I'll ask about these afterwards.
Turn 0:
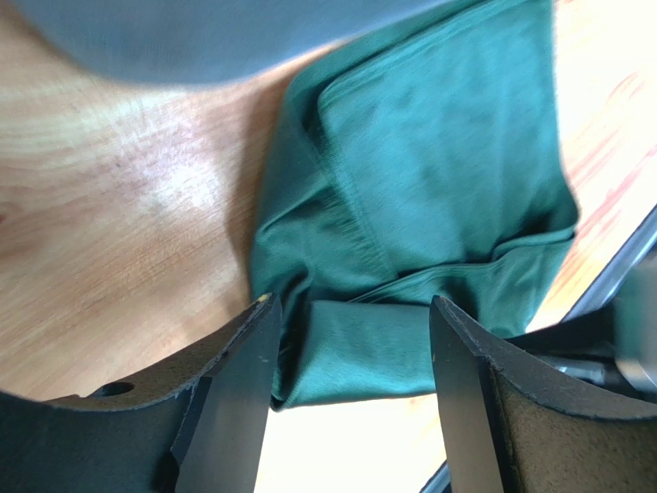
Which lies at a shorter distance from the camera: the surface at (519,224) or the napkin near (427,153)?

The napkin near (427,153)

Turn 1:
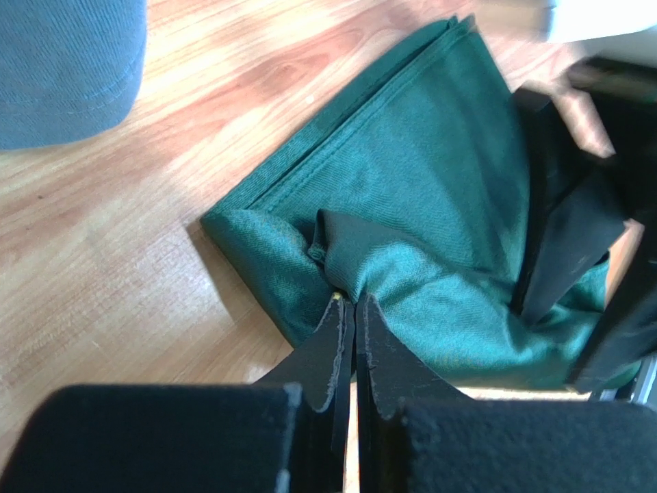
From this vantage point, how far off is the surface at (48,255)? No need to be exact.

0.14 metres

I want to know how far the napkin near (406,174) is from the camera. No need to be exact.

0.22 metres

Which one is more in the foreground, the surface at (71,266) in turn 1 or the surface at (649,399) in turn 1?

The surface at (71,266) in turn 1

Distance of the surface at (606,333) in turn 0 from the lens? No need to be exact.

0.19 metres

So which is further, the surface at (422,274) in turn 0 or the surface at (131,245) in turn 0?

The surface at (422,274) in turn 0

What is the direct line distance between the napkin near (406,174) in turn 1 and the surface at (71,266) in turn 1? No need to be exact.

0.15 metres

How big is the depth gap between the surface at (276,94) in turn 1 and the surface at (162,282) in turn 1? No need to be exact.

0.03 metres

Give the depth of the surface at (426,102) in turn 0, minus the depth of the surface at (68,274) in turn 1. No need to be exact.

0.08 metres

